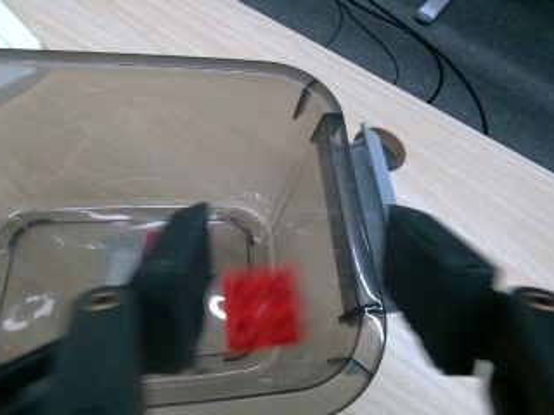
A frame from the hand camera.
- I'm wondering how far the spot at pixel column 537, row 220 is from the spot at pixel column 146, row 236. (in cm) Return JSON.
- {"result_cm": 33.6}
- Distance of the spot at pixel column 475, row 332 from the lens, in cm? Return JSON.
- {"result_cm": 7.3}
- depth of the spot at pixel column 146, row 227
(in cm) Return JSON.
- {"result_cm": 27.8}
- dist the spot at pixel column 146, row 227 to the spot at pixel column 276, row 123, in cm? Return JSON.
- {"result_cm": 13.1}
